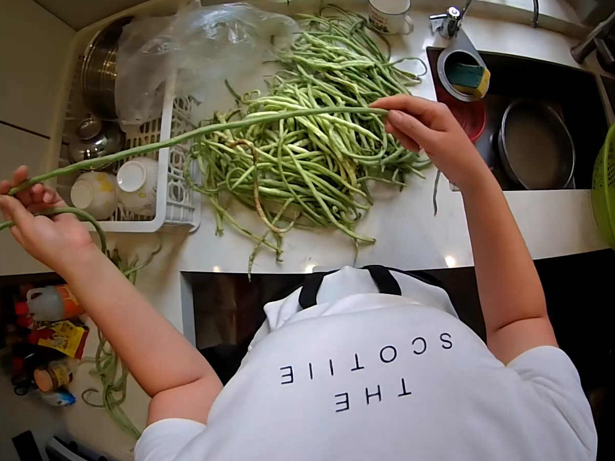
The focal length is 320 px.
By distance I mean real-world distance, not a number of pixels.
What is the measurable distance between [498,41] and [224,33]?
0.632m

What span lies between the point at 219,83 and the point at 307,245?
41.8 centimetres

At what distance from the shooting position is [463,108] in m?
0.750

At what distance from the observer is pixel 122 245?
64.8 centimetres

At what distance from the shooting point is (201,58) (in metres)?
0.460

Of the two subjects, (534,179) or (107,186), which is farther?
(534,179)

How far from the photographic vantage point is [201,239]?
0.627 meters

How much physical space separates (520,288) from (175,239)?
2.054ft

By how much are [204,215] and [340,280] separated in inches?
12.56

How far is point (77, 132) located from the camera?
531 mm

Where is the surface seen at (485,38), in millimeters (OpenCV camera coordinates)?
(436, -435, 552)

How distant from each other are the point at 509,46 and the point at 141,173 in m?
0.883

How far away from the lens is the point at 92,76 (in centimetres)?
54.4

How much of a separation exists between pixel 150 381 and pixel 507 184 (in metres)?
0.932

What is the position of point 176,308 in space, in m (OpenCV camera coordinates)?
(-0.282, 0.175, 0.632)

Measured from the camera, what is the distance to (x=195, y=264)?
62.6 cm

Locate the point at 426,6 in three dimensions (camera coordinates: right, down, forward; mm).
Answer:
(300, -516, 566)

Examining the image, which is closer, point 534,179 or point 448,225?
point 448,225

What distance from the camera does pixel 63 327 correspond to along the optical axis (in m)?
0.614

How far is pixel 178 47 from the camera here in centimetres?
42.7
